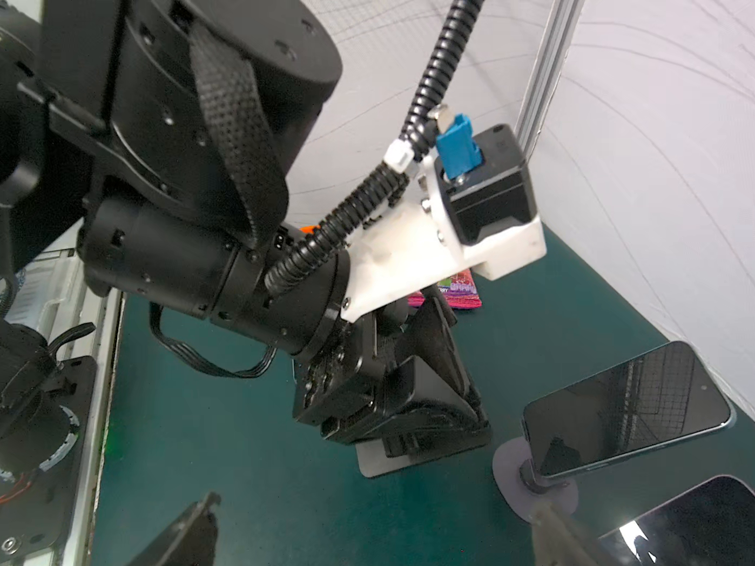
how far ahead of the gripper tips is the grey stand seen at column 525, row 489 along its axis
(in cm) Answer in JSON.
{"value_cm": 19.4}

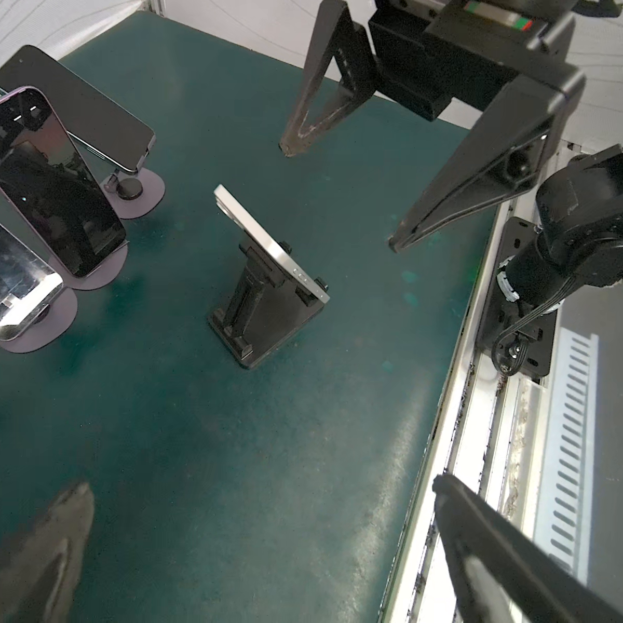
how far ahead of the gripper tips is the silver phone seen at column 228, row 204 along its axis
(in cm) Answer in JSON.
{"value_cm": 16.4}

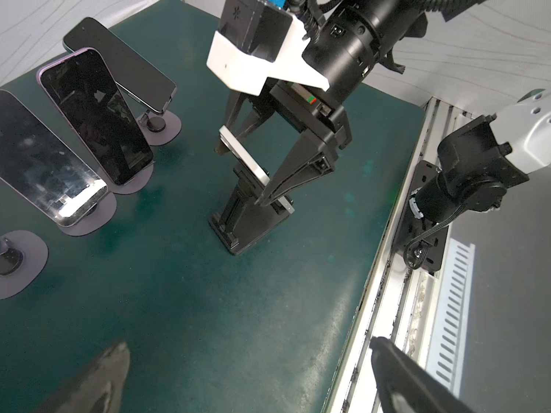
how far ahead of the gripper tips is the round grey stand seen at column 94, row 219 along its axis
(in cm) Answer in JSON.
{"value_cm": 25.9}

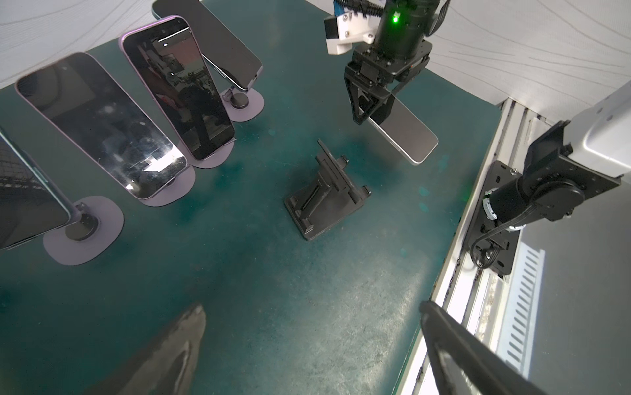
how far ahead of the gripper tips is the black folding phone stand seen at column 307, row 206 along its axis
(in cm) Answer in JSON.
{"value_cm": 19.4}

